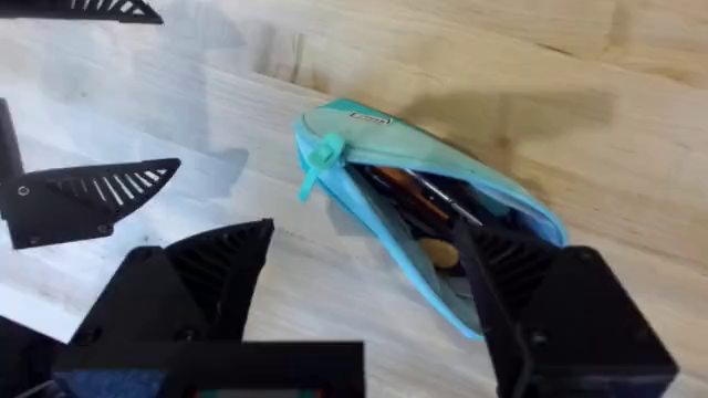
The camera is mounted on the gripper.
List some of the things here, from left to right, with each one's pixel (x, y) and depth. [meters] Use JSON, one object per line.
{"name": "light blue pencil case", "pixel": [333, 136], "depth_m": 0.276}
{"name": "round wooden object", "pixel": [443, 254], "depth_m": 0.352}

